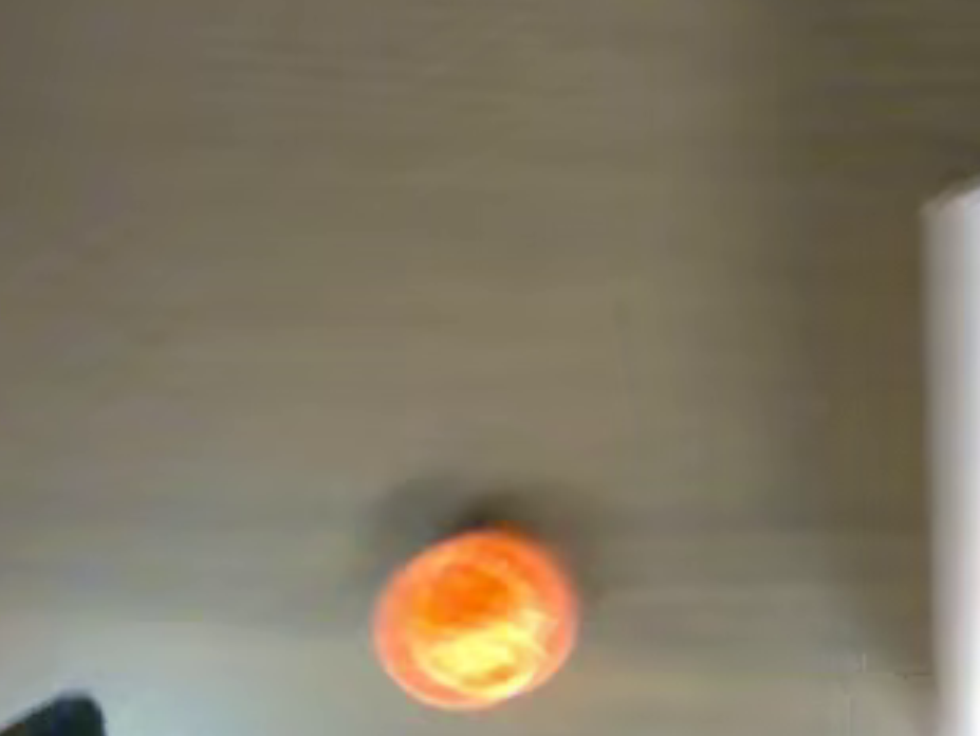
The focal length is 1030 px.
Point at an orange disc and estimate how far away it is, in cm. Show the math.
Location: (477, 617)
Edge pixels: (438, 547), (512, 695)
Span in pixels = √((512 - 438)² + (695 - 547)²) = 165 px
Physical span ≈ 5.1 cm
Depth = focal length × physical span / span in pixels = 1030 × 5.1 / 165 = 31.8 cm
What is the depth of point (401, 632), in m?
0.322
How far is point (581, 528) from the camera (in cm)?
34.2
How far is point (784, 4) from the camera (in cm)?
32.6
